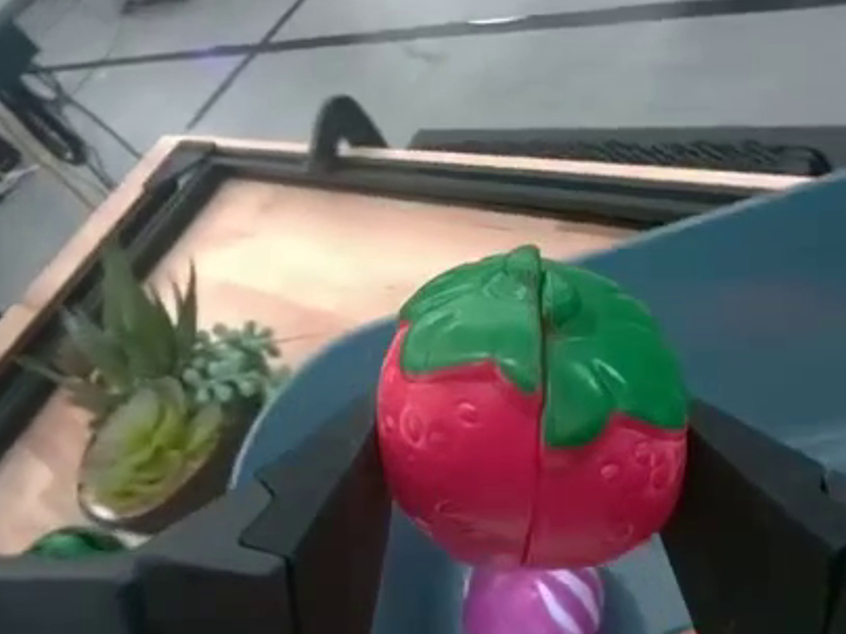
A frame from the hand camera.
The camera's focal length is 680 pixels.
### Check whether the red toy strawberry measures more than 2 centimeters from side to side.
Yes

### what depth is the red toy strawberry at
7.8 centimeters

